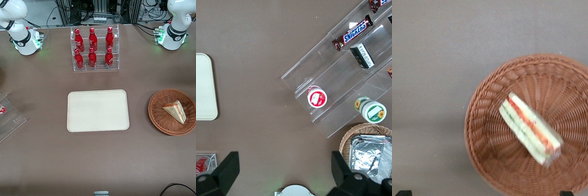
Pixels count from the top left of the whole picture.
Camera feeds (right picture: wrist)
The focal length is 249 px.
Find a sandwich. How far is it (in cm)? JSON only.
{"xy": [530, 129], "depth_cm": 43.4}
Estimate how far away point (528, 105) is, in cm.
49.8
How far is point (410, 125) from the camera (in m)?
0.53
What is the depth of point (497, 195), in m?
0.56
